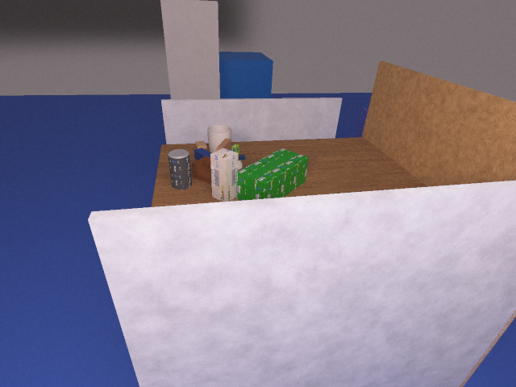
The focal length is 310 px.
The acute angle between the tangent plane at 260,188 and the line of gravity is 0°.
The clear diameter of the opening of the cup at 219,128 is 9.2 centimeters.
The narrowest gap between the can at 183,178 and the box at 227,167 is 9.4 centimeters.
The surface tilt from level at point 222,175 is 90°.
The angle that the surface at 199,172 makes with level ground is 90°.
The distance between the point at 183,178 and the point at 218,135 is 30.5 centimeters.
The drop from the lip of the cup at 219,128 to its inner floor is 8.7 centimeters.
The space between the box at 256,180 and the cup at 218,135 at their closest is 25.6 centimeters.
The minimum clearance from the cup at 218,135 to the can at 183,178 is 24.3 centimeters.
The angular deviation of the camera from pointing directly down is 58°.
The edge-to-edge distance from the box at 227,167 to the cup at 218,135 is 28.1 centimeters.
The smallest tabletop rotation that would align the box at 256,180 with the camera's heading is 37°.
